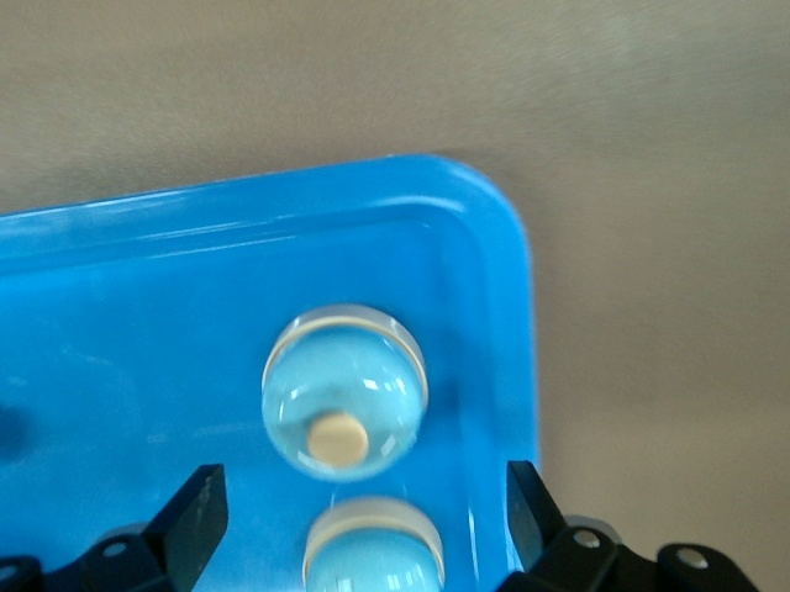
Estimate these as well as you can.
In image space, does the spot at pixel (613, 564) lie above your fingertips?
No.
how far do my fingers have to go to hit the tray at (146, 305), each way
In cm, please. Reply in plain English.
I can touch the tray with my fingertips by moving 8.7 cm to the left, 5.4 cm up and 2.8 cm forward.
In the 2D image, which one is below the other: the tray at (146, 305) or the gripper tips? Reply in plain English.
In the 2D image, the gripper tips are below the tray at (146, 305).
